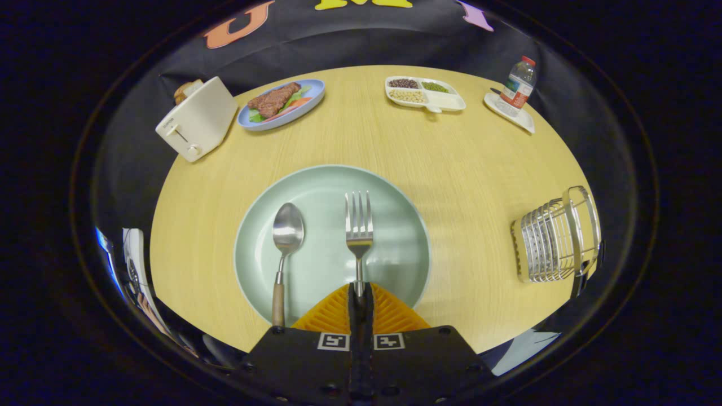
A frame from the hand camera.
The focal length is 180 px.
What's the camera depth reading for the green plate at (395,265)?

About 16.7 cm

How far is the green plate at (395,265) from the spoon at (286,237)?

About 11.7 cm

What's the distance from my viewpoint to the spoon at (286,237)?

About 17.9 cm

